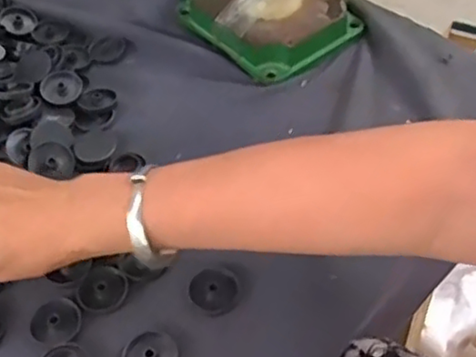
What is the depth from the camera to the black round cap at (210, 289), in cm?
42.3
